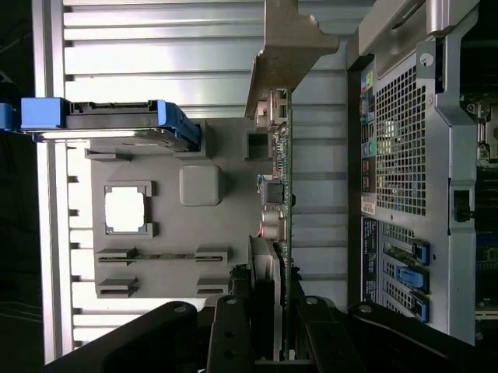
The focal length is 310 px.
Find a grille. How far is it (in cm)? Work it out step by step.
Pixel: (400, 113)
Endpoints: (400, 75), (400, 210)
Apparent size = 210 − 75 = 135 px
True size ≈ 11.1 cm
Distance from the camera = focal length × true size / apparent size = 310 × 11.1 / 135 = 25.5 cm
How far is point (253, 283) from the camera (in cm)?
12.7
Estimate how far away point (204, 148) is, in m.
0.313
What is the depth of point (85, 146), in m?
0.363
